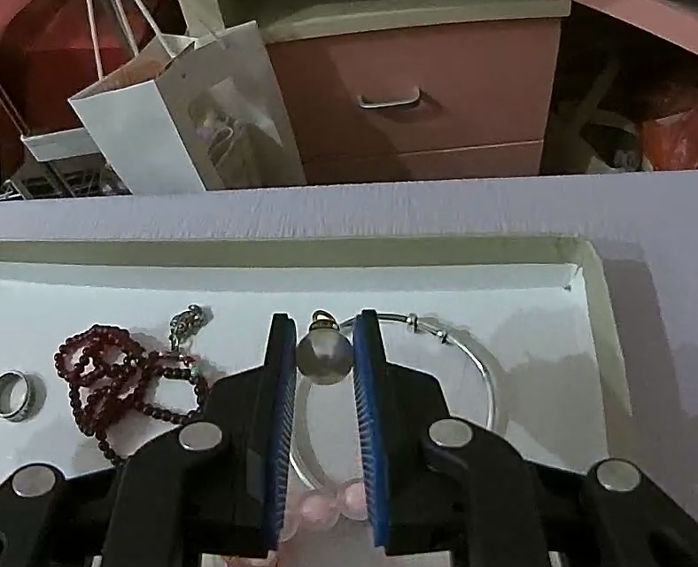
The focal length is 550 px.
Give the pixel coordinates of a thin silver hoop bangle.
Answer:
(481, 371)

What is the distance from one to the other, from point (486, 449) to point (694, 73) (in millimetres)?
852

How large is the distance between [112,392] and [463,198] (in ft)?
0.518

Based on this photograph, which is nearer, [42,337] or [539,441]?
[539,441]

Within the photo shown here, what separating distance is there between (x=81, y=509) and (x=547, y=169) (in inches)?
31.72

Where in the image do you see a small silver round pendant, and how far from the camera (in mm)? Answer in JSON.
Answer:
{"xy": [324, 355], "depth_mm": 134}

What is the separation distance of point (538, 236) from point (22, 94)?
0.584 meters

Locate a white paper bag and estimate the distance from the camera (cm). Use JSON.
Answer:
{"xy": [184, 132], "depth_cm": 46.4}

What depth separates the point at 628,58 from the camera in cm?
71.0

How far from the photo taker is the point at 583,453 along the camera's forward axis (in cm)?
16.1

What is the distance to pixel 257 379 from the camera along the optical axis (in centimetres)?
9.9

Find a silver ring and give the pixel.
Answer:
(19, 395)

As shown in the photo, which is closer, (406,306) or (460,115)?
(406,306)

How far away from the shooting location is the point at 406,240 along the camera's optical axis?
188 millimetres

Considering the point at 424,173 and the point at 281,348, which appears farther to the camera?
the point at 424,173

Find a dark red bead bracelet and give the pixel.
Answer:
[113,389]

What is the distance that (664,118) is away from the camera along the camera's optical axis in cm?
71.5

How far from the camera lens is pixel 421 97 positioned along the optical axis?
575 millimetres

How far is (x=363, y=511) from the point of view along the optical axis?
15.5cm

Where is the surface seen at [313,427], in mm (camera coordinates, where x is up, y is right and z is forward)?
(-49, -12, 180)

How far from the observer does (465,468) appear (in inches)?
3.06

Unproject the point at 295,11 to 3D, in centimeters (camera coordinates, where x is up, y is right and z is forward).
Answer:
(26.6, -5.2, 48.9)
